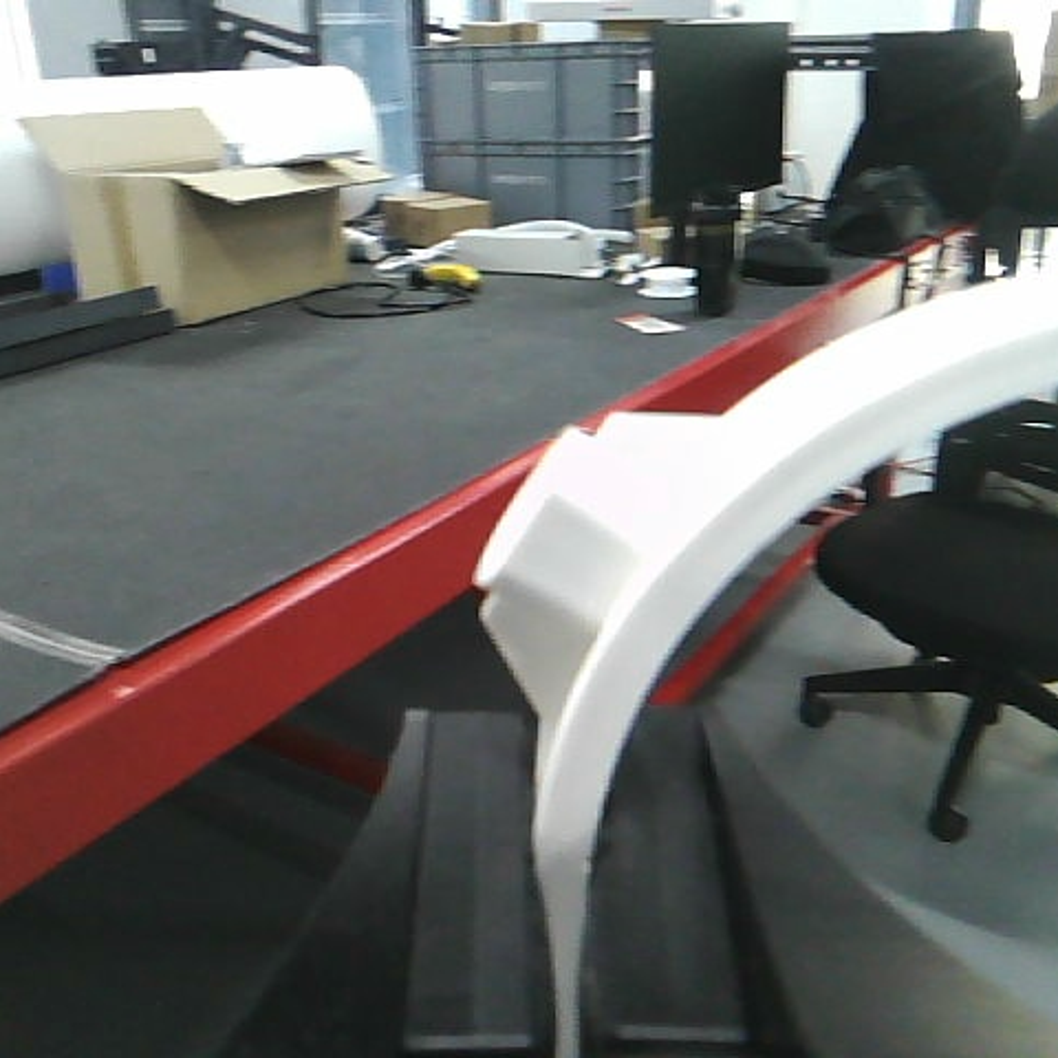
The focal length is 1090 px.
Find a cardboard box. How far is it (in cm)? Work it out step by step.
Pixel: (225, 241)
Edges: (66, 182), (344, 258)
Size in pixels = √((344 − 66)² + (258 − 182)²) = 288 px
Real size ≈ 48.1 cm
Depth = focal length × real size ÷ size in pixels = 1090 × 48.1 ÷ 288 = 182.0 cm
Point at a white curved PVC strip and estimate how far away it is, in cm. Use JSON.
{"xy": [633, 523], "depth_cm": 10.3}
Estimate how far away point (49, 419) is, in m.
1.46
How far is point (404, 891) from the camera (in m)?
0.09
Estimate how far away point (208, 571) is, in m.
1.01
